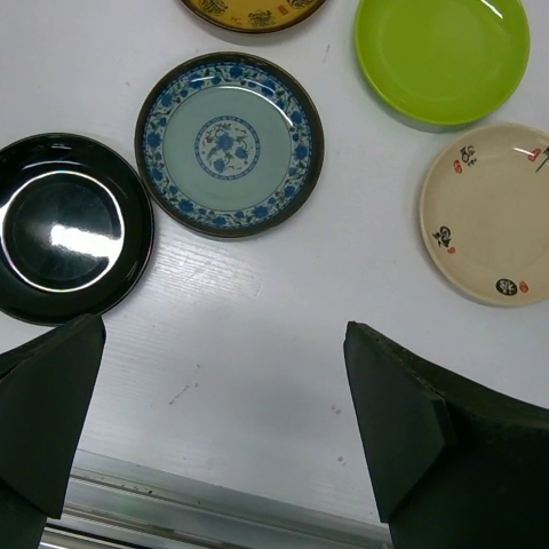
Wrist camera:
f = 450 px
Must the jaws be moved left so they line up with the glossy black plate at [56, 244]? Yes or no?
yes
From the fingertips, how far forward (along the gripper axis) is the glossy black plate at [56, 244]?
163 millimeters in the pointing direction.
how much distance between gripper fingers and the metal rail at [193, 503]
Distance is 266 millimeters.
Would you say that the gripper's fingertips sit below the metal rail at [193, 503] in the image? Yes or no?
No.
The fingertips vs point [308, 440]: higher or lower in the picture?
The fingertips are higher in the picture.
